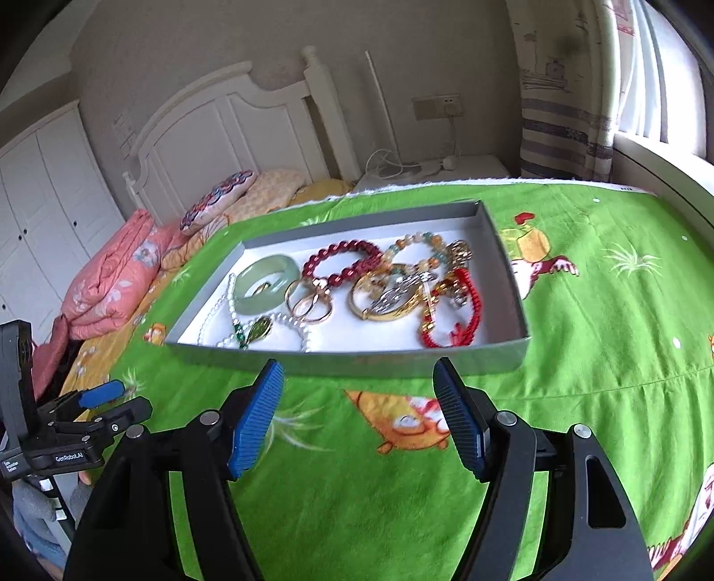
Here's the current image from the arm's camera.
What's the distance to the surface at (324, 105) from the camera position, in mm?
824

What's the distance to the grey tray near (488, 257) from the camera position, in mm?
208

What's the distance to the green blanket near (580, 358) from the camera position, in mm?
127

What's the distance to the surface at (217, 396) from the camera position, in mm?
190

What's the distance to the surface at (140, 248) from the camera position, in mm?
876

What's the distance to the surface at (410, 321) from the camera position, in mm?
194

